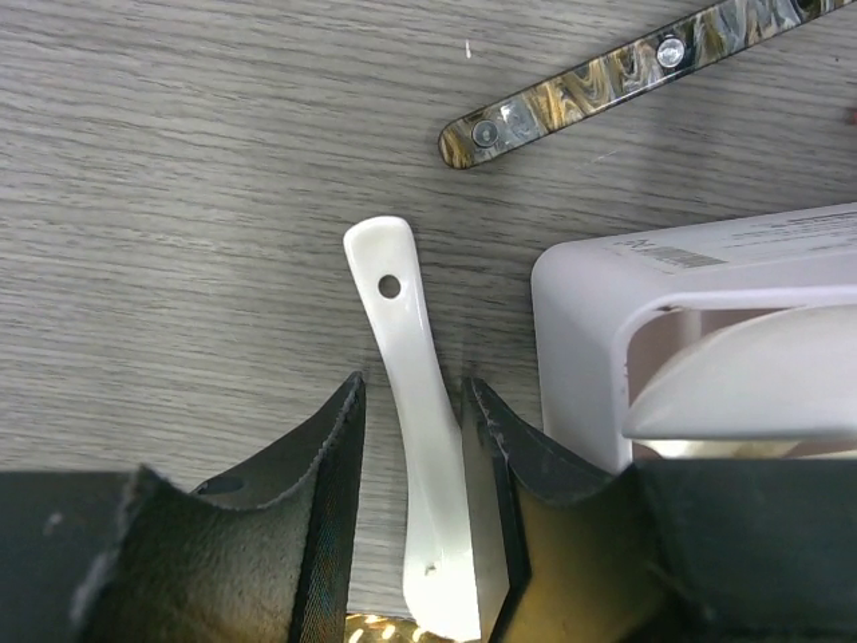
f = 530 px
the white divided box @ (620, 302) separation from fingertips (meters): 0.079
